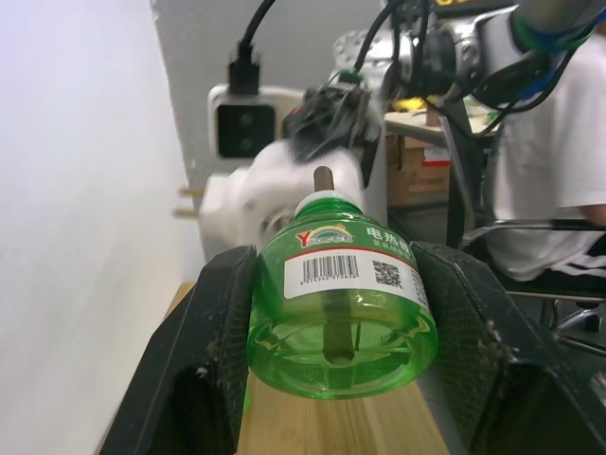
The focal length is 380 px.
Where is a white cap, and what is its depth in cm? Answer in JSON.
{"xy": [329, 193], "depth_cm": 11.2}
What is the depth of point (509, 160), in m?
0.900
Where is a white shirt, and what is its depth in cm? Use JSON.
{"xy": [552, 151], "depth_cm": 81.9}
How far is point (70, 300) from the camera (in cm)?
32.5
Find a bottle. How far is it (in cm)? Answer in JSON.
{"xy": [363, 312], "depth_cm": 6.9}
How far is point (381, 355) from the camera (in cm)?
8.2
